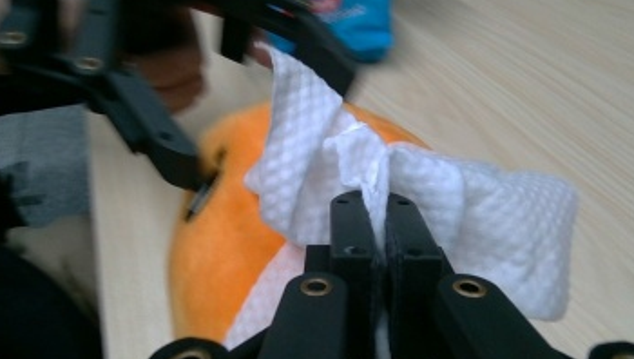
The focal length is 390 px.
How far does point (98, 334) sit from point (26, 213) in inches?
44.49

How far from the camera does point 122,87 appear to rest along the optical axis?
13.0cm

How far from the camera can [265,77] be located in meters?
0.349

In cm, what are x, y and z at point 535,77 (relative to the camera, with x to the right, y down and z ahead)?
(17.8, -8.3, 31.7)

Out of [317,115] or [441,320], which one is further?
[317,115]

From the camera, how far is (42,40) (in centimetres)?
14.1

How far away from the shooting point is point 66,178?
4.153 ft

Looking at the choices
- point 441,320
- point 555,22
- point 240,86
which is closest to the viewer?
point 441,320

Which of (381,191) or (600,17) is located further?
(600,17)

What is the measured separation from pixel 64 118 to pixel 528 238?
171.8cm

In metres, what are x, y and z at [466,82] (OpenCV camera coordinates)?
(0.122, -0.079, 0.320)

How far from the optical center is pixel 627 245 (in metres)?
0.206

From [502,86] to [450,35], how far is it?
9.0 centimetres

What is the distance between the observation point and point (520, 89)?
307 millimetres

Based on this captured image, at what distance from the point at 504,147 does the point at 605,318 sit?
12.2cm

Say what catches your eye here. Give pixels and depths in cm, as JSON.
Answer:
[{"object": "bunched white wipe", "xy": [453, 213], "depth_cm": 10.1}]

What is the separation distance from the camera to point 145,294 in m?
0.212

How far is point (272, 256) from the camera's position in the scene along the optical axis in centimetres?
11.3
